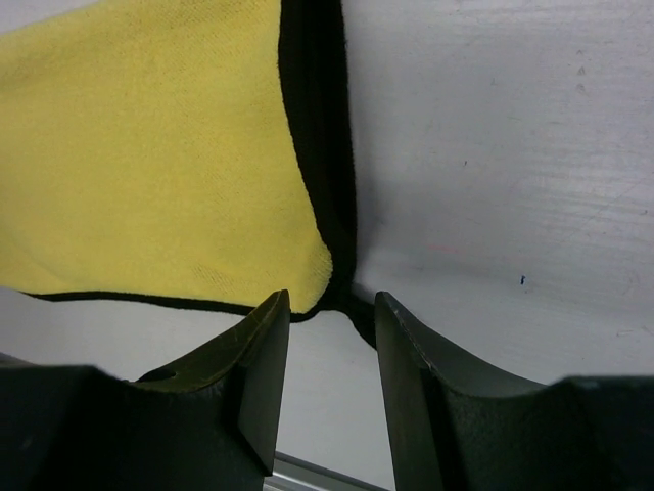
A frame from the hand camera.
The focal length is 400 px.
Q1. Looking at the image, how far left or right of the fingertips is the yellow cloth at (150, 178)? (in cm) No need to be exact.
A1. 9 cm to the left

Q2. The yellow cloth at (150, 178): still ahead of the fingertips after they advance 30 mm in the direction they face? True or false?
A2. true

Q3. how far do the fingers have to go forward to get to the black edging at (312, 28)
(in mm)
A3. approx. 69 mm

